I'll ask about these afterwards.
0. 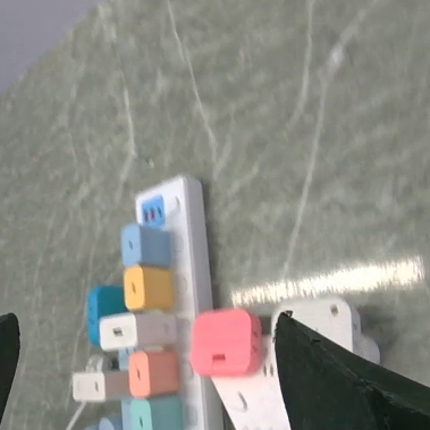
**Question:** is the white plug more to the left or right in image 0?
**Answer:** left

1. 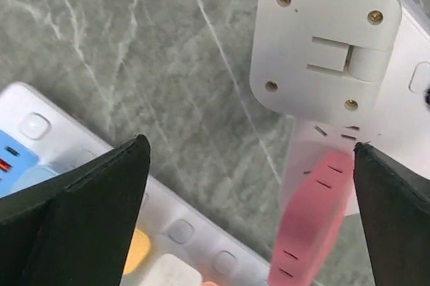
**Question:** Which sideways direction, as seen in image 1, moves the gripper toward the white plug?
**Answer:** right

